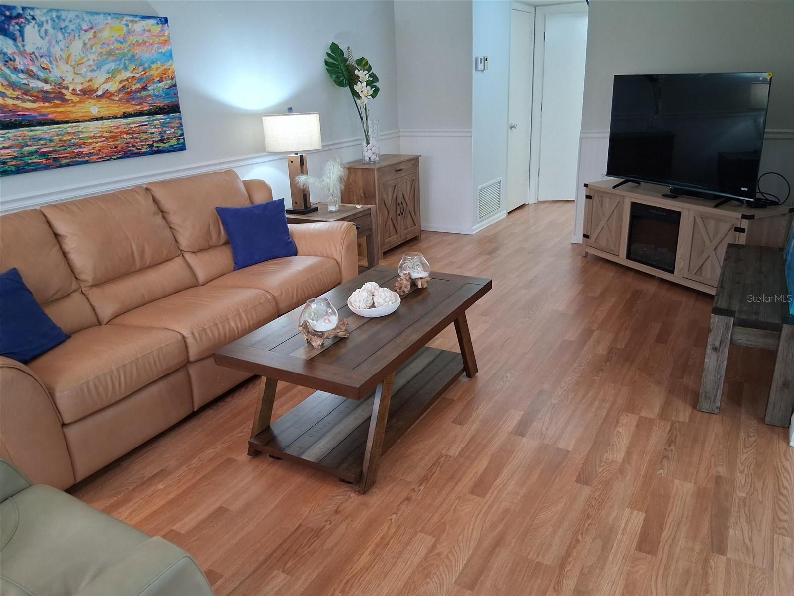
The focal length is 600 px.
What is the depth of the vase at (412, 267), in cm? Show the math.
Edges: (397, 268), (430, 268)
Physical size ≈ 15.9 cm
Size in pixels = 430 − 397 = 33 px
Depth = focal length × physical size / size in pixels = 600 × 15.9 / 33 = 289.1 cm
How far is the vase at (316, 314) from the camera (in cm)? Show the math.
Edges: (299, 317), (339, 318)
Physical size ≈ 15.4 cm
Size in pixels = √((339 − 299)² + (318 − 317)²) = 40 px
Depth = focal length × physical size / size in pixels = 600 × 15.4 / 40 = 231.0 cm
